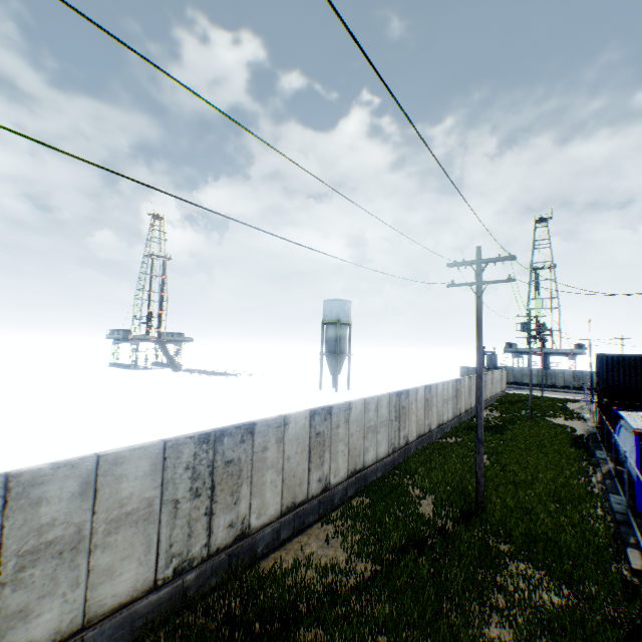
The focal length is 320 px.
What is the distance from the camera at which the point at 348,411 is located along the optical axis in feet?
41.3

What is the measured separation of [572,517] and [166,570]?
1254 centimetres

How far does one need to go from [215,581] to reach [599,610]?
8.91 m

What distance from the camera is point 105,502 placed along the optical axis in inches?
233

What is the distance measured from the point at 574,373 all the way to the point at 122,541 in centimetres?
6654

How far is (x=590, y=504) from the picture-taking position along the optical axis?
40.7ft

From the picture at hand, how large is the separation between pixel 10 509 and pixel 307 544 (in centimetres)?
749

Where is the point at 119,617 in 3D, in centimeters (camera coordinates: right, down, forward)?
(-378, 557, 603)

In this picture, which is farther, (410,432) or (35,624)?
(410,432)

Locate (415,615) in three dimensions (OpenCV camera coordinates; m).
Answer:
(2.02, 6.27, 6.83)

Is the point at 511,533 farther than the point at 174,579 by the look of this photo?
Yes

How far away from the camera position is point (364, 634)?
6492 millimetres

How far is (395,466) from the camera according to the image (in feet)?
51.9

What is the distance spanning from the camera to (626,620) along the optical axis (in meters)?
6.86

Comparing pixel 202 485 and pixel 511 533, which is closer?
pixel 202 485

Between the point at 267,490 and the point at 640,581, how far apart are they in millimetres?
10126

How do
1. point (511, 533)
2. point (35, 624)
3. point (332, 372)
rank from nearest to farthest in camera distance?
1. point (35, 624)
2. point (511, 533)
3. point (332, 372)

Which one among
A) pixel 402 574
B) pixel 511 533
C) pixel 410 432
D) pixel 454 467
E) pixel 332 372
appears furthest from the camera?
pixel 332 372

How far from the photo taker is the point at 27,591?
16.5 feet

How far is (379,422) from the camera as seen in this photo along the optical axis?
14664mm

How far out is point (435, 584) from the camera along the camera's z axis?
7.73 metres

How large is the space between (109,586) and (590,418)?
36404 millimetres

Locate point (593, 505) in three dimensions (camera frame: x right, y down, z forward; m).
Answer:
(10.63, 7.18, 12.52)
